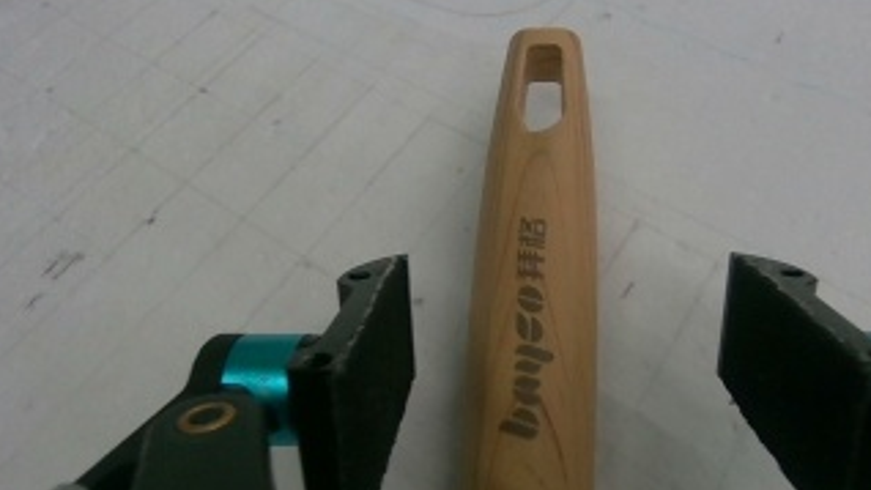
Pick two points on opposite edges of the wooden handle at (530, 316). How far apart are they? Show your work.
Actual size ~ 2.2 cm
Edge pixels: (473, 314), (596, 319)
Size in the image = sqrt((596 - 473)**2 + (319 - 314)**2) = 123 px
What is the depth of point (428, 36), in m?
0.16
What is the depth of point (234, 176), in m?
0.14
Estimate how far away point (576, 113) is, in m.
0.12
